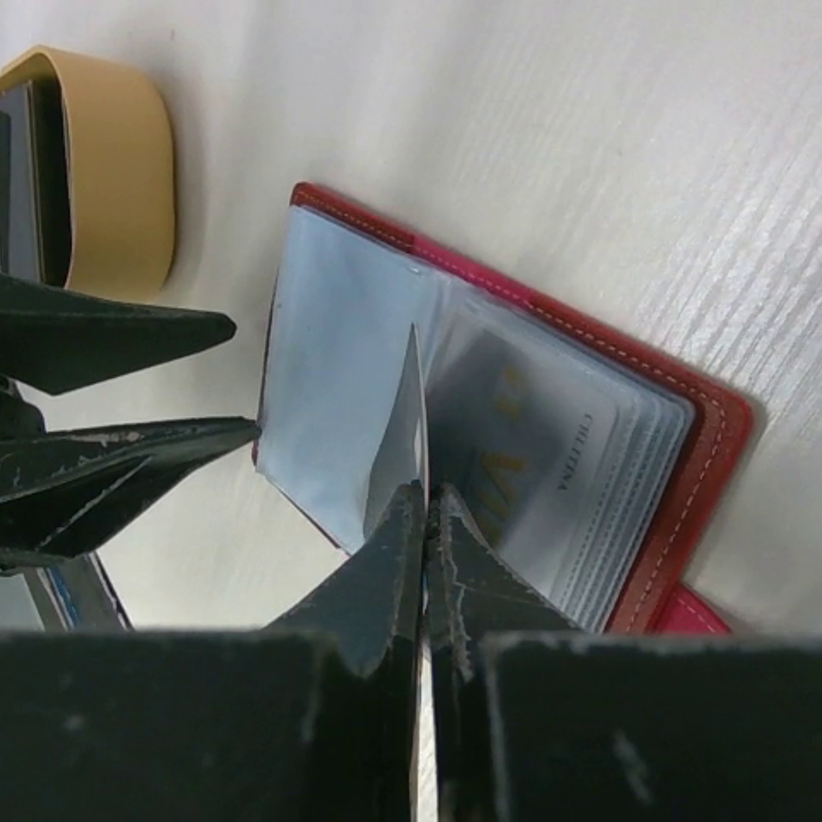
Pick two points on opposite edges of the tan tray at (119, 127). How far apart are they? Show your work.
Physical size ≈ 10.2 cm
Edges: (31, 48), (164, 280)
Size in the image = √((164 - 31)² + (280 - 48)²) = 267 px
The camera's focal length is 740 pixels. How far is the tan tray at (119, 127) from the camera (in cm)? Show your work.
Distance = focal length · physical size / size in the image = 740 · 10.2 / 267 = 28.3 cm
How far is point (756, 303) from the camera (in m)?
0.14
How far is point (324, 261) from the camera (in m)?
0.21
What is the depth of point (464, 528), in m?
0.12
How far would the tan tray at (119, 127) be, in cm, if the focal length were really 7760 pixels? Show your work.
Distance = focal length · physical size / size in the image = 7760 · 10.2 / 267 = 296.4 cm
